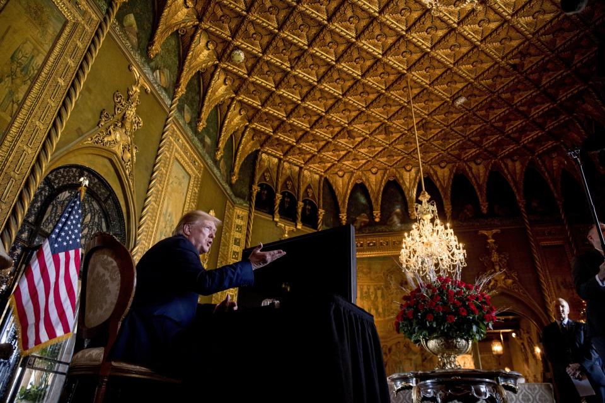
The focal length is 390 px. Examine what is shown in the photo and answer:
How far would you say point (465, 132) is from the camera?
10.4 m

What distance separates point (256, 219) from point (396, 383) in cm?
687

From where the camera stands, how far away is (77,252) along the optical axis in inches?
168

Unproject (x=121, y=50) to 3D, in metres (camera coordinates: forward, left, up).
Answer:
(5.75, 2.67, 2.23)

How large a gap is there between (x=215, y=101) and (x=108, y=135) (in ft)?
12.6

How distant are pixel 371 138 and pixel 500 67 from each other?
3.45 metres

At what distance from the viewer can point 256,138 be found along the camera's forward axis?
424 inches

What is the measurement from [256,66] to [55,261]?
613 cm

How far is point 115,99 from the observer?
5.58 meters

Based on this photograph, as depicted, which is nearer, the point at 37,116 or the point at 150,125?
the point at 37,116

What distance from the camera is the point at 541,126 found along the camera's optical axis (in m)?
9.96

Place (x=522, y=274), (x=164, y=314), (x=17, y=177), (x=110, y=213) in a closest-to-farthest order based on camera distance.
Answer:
(x=164, y=314) → (x=17, y=177) → (x=110, y=213) → (x=522, y=274)

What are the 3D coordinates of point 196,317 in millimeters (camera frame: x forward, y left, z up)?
(2055, 559, -608)

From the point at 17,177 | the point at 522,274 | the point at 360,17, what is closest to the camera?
the point at 17,177

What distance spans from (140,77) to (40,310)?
3950 millimetres

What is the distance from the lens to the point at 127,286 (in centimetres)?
170

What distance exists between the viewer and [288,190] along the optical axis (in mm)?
11320

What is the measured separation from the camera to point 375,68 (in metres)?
8.67

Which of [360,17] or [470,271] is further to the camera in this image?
[470,271]

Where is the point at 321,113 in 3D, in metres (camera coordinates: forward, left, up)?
(9.89, -0.47, 2.23)

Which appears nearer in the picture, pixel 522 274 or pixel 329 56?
pixel 329 56

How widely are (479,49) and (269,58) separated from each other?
4412mm

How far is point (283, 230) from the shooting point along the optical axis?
35.2 feet
